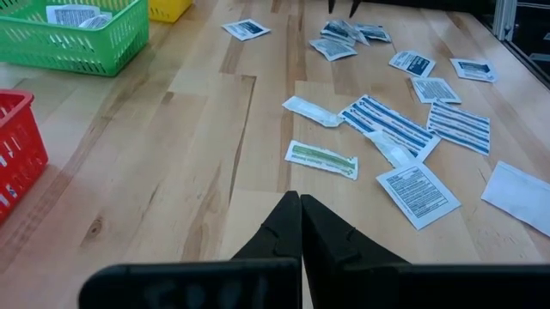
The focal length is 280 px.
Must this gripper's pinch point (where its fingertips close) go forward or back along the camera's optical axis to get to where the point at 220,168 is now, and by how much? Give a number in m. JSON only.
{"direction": "forward", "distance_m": 0.113}

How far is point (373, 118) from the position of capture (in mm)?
278

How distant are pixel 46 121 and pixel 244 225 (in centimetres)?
20.2

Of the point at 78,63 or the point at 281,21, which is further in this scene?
the point at 281,21

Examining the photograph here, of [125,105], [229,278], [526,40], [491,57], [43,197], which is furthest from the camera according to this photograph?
[526,40]

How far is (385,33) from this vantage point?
415 millimetres

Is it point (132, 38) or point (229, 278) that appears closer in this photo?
point (229, 278)

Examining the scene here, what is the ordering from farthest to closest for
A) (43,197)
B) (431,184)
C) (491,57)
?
(491,57)
(431,184)
(43,197)

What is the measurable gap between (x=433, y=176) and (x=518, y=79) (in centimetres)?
24.8

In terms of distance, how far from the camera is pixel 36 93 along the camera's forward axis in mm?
265

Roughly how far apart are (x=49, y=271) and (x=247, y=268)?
188mm

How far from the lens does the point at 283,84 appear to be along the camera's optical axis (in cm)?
30.7

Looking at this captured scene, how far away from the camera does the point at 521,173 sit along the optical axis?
9.56 inches

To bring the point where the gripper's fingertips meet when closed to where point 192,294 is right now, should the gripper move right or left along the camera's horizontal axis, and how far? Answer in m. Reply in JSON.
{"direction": "left", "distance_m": 0.021}

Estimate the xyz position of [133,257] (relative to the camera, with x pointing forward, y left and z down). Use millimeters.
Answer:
(170, 89, 62)

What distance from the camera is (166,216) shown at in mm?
190

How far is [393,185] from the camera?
0.22m

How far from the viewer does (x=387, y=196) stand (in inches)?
8.51

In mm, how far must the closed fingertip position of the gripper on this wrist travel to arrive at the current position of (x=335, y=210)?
102

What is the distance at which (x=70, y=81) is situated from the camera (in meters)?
0.28

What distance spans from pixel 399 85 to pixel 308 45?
0.424 ft

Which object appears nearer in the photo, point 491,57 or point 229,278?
point 229,278

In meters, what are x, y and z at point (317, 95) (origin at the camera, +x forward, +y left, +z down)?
(0.298, -0.043, -0.065)

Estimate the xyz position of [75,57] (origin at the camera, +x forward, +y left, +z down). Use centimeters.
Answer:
(27.1, 19.9, -9.7)

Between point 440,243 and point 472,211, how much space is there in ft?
0.15

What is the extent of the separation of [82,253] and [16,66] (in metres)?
0.25

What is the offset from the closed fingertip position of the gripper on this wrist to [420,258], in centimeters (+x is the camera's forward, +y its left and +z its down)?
(7.4, -8.5, 4.9)
